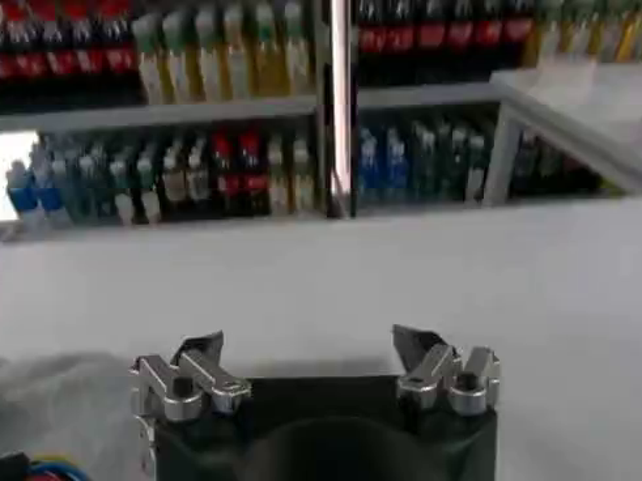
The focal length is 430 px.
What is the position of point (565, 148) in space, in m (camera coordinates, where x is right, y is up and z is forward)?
(0.419, 0.158, 0.761)

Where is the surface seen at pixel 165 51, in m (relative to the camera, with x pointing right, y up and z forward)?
(-0.381, 0.460, 1.040)

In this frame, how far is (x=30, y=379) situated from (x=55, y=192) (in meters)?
1.076

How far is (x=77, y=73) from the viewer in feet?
3.381

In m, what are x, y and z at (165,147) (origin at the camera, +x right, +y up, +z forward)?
(-0.466, 0.279, 1.274)

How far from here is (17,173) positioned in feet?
3.844

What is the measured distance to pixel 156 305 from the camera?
33.1cm

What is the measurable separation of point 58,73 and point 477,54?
1.034 m

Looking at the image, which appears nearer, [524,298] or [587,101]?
[524,298]

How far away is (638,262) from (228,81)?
95.8cm

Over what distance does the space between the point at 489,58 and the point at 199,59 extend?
72.1cm

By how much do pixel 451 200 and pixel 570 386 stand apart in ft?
3.453

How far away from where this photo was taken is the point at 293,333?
30.3 cm

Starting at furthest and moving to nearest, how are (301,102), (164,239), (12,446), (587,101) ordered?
(301,102) > (587,101) > (164,239) > (12,446)

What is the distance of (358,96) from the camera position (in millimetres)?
1081

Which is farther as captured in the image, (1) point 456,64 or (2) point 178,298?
(1) point 456,64

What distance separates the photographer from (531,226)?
16.36 inches

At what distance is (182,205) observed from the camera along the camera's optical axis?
3.998ft

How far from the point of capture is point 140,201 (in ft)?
3.979

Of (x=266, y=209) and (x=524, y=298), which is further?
(x=266, y=209)

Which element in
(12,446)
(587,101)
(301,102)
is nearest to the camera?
(12,446)

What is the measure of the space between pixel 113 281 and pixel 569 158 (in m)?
1.246

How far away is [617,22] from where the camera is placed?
108.0 centimetres
